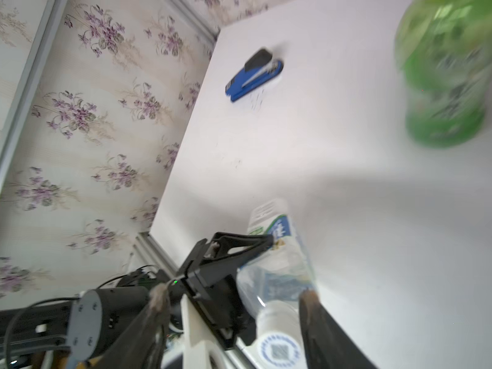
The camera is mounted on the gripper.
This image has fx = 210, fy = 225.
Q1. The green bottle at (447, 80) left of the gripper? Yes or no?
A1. No.

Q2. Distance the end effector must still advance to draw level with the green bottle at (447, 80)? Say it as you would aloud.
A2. Twelve centimetres.

